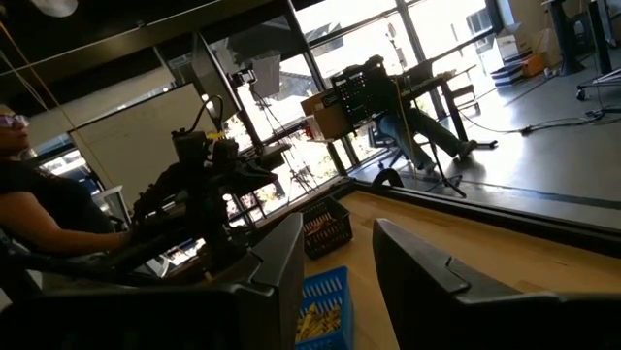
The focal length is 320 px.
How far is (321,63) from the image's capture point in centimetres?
382.5

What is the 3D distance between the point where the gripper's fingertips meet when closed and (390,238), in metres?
0.024

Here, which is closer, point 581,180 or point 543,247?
point 543,247

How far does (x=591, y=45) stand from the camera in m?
3.702

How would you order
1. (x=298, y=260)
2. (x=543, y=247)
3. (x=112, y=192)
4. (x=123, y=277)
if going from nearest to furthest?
1. (x=298, y=260)
2. (x=543, y=247)
3. (x=123, y=277)
4. (x=112, y=192)

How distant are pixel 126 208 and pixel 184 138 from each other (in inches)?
66.92

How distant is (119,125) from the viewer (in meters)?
2.750

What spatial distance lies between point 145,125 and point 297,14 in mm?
2152

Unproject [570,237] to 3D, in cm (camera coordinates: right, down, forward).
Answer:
(27.9, 6.7, 34.3)

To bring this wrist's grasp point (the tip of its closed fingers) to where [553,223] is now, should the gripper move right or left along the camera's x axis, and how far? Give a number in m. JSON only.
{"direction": "right", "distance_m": 0.268}

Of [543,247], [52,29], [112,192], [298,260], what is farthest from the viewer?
[52,29]

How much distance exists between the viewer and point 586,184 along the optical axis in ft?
5.920

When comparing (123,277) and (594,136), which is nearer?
(123,277)

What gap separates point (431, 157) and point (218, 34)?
266.4 centimetres

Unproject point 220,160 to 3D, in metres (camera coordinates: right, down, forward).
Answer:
(-0.194, -0.031, 0.648)

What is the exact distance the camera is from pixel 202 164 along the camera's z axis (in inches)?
25.93

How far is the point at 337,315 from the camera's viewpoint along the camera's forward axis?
1.241 ft

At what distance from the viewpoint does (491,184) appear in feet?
7.514

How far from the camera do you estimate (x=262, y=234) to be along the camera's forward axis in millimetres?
776

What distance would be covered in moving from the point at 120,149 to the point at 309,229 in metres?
2.740

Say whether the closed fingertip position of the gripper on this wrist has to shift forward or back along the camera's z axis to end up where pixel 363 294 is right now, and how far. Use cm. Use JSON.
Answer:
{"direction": "forward", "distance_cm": 31.2}

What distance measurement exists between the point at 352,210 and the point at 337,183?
183 mm

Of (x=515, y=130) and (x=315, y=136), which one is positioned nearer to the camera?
(x=315, y=136)

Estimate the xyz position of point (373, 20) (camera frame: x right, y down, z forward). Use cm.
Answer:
(73.1, -196.1, 398.1)

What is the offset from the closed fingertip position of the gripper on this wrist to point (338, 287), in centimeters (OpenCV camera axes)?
(1.8, 11.9, 28.2)

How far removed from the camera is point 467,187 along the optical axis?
2430 millimetres

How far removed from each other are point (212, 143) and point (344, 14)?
380.1cm
